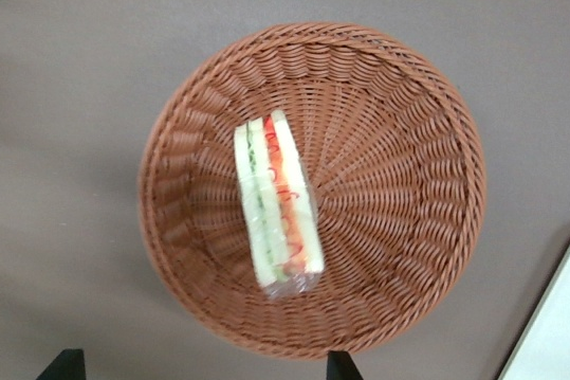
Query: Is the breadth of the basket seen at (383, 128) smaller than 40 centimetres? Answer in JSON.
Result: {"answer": true}
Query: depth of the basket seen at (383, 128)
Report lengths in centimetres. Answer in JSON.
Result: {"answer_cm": 36.9}
